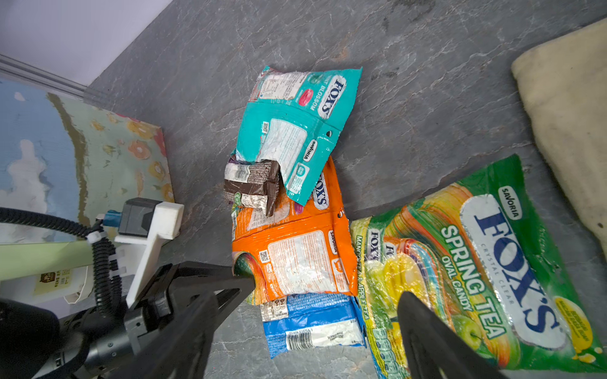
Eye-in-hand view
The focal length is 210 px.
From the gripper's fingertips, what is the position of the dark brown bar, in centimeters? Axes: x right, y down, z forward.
[-5.6, -4.9, 13.7]
